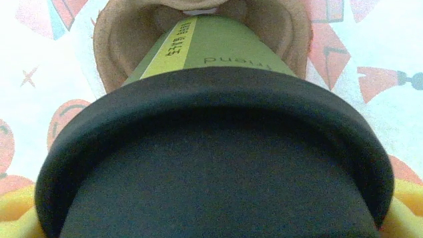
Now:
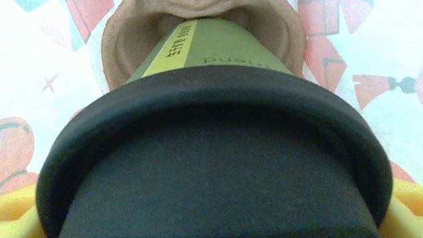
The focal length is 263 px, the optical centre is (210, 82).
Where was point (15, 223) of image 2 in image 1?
on the gripper
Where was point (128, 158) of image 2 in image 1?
on the gripper
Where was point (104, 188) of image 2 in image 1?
on the gripper
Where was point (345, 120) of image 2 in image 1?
on the gripper
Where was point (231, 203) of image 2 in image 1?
on the gripper
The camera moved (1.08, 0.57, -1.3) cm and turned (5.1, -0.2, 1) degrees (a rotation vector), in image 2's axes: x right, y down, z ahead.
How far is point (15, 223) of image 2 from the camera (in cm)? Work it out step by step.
In image 1: it moves with the camera, so can't triangulate
Depth ≈ 5.9 cm
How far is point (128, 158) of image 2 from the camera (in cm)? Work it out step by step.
In image 1: it moves with the camera, so can't triangulate
Depth ≈ 5.5 cm
